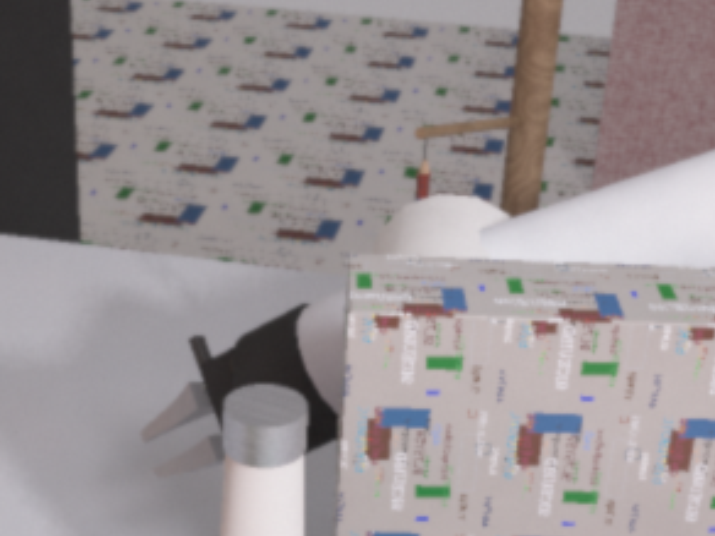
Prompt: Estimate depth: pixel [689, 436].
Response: 61.0 cm

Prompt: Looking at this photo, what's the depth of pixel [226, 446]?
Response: 51.8 cm

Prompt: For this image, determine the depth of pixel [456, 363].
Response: 59.2 cm

